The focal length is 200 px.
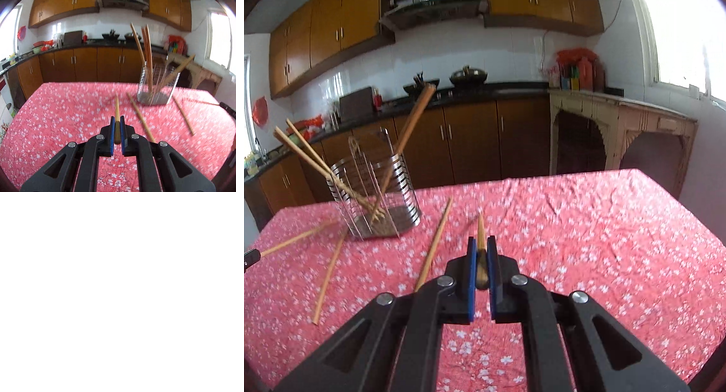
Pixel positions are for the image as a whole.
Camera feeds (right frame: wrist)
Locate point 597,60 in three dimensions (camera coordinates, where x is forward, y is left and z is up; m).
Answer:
(1.341, -1.114, 1.319)

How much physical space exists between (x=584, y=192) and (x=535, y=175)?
4.172ft

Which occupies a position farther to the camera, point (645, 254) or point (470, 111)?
point (470, 111)

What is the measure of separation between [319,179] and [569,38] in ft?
9.593

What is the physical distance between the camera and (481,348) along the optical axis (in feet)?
0.504

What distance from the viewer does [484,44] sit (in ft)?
4.836

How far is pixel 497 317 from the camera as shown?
0.066 meters

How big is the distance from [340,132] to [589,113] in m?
1.732

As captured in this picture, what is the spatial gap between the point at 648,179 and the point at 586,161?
70.0cm

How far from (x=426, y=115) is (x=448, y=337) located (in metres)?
1.369

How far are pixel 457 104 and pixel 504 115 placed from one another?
1.119 feet

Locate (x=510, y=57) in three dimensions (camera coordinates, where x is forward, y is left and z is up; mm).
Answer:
(1561, -253, 1350)

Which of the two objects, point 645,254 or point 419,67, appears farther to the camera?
point 419,67

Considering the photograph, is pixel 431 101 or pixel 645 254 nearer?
pixel 645 254

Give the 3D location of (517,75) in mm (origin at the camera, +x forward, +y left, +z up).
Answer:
(1663, -331, 1187)

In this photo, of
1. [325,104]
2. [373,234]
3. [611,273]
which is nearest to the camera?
[611,273]

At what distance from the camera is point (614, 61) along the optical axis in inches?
47.14

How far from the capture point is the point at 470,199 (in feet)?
1.295

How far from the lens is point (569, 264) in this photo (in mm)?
236

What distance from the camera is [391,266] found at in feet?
0.826

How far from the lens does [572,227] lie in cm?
29.9

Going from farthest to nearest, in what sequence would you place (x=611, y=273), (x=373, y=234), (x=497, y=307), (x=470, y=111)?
(x=470, y=111) → (x=373, y=234) → (x=611, y=273) → (x=497, y=307)

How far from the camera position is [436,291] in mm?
70
